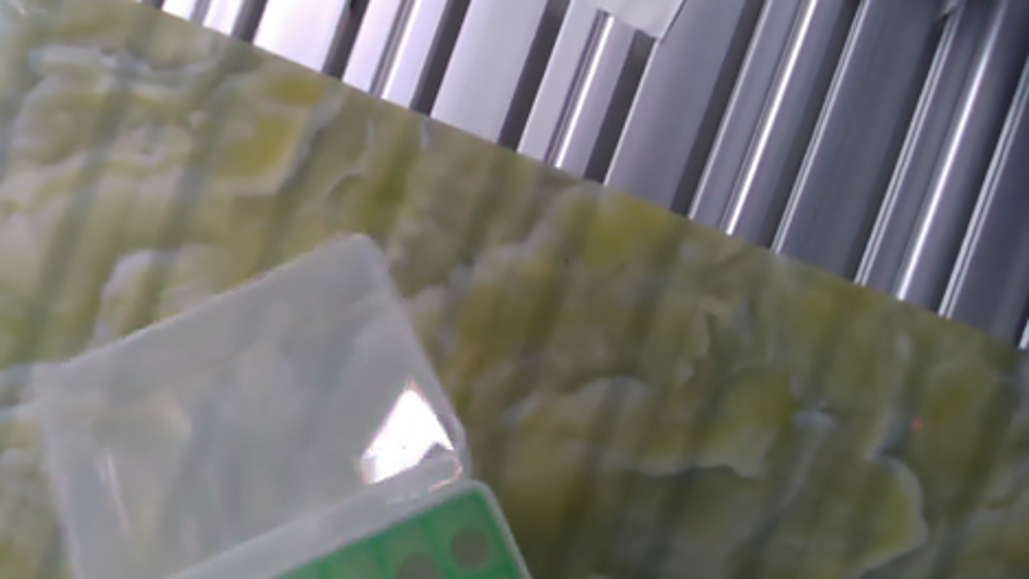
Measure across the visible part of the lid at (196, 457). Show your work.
Physical size ≈ 16.5 cm
Opposite edges: (63, 518), (425, 354)
Size in pixels = √((425 − 63)² + (518 − 354)²) = 397 px
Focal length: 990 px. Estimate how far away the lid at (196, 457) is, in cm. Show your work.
Distance from the camera = focal length × physical size / size in pixels = 990 × 16.5 / 397 = 41.1 cm
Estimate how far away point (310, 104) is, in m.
0.418
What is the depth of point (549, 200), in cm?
42.3
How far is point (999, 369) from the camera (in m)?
0.432
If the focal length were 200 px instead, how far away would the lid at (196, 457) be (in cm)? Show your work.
Distance from the camera = focal length × physical size / size in pixels = 200 × 16.5 / 397 = 8.3 cm
